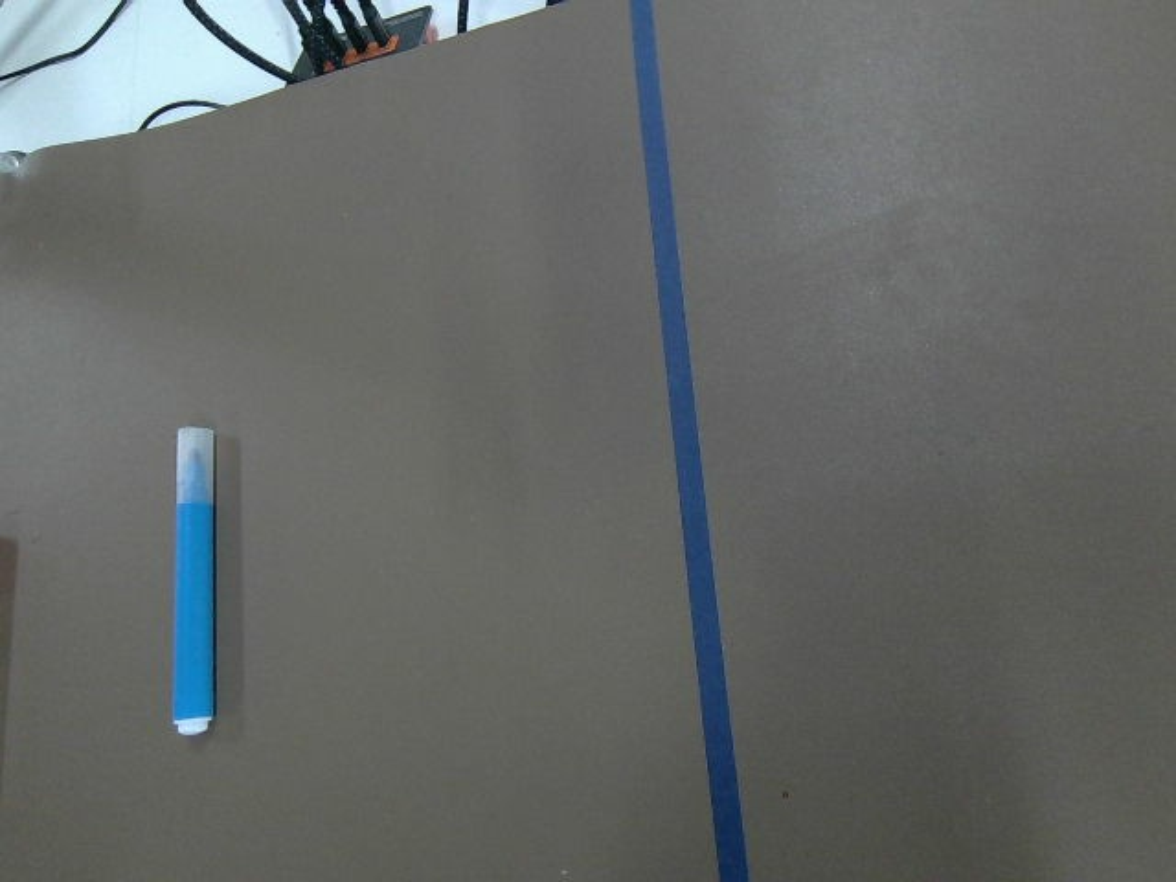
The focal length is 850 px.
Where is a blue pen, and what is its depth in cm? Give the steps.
Pixel: (193, 675)
Endpoints: (193, 429), (193, 734)
Span in pixels = 734 - 429 = 305 px
True span ≈ 13.3 cm
Distance = focal length × true span / span in pixels = 850 × 13.3 / 305 = 37.1 cm
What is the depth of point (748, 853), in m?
0.291
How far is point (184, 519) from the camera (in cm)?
37.7
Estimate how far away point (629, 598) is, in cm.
32.3
